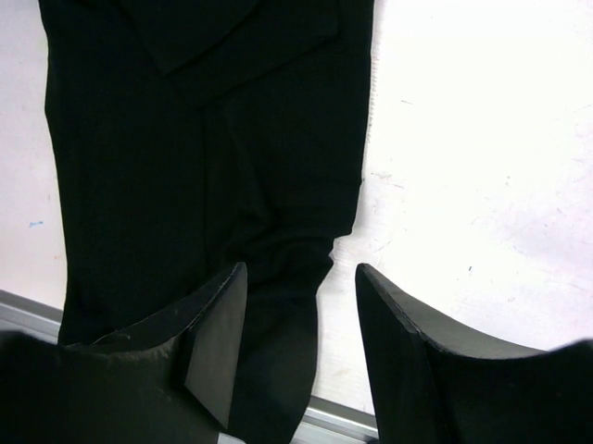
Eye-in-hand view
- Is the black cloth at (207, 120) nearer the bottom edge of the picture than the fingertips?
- No.
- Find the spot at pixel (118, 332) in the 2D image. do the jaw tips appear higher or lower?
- Higher.
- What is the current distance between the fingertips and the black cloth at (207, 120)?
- Around 0.194 m.
